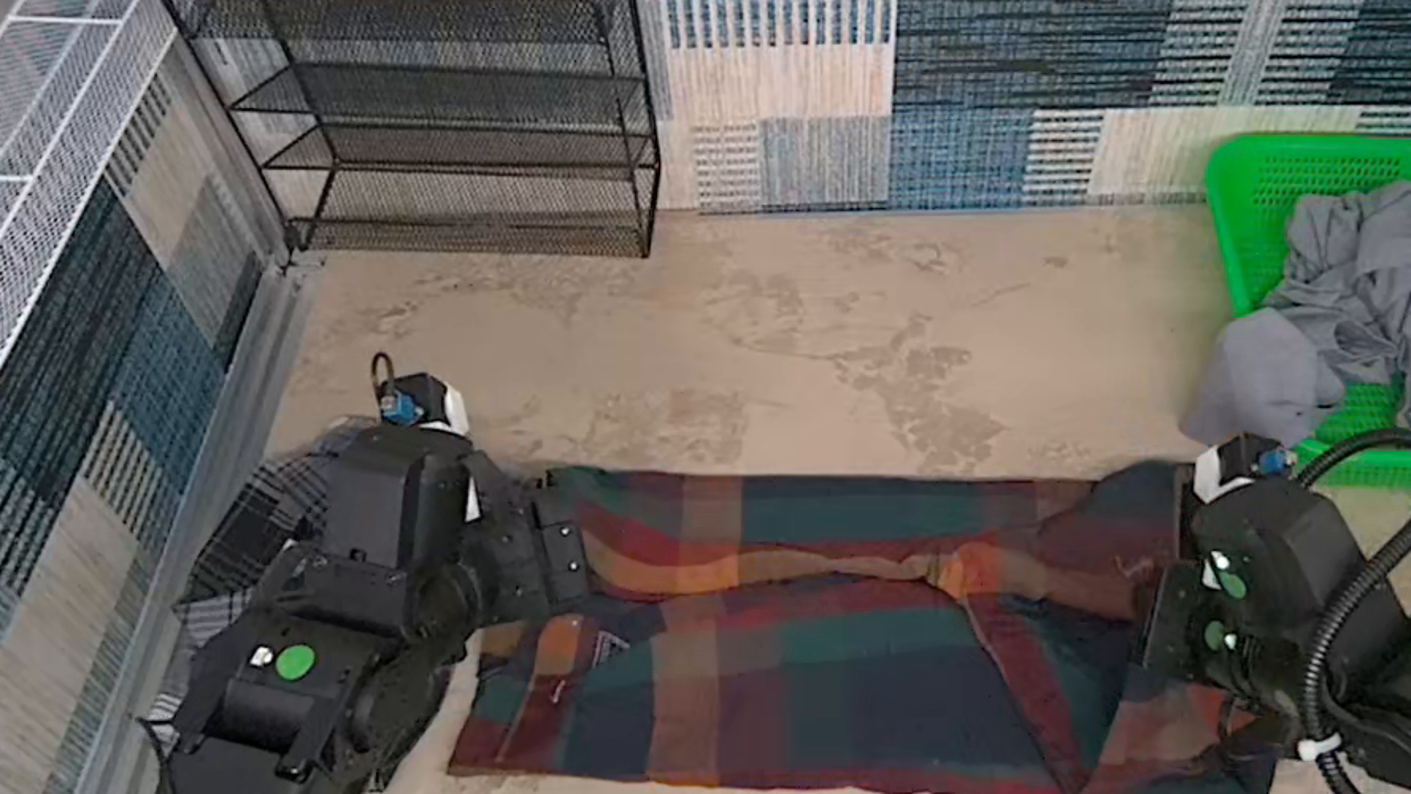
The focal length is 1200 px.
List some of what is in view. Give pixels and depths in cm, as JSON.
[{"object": "black wire mesh shelf", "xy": [413, 72], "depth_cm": 113.0}]
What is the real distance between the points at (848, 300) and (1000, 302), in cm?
14.7
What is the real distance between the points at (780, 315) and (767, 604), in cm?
31.5
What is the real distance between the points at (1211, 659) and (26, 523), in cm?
81.9
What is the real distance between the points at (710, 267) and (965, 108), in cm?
29.7
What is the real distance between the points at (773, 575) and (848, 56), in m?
0.49
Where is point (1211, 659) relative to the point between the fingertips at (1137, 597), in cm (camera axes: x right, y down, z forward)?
0.7, 0.7, -12.6
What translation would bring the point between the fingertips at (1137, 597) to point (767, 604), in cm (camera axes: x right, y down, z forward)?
-24.8, 3.7, 14.8
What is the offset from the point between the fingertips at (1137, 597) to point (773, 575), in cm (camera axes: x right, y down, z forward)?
-24.3, 1.8, 16.2
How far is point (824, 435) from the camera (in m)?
1.07
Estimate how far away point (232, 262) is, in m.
1.20
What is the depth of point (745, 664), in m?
0.91
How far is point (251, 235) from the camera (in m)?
1.23
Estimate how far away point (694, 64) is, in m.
1.14
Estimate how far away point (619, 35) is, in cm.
99.6
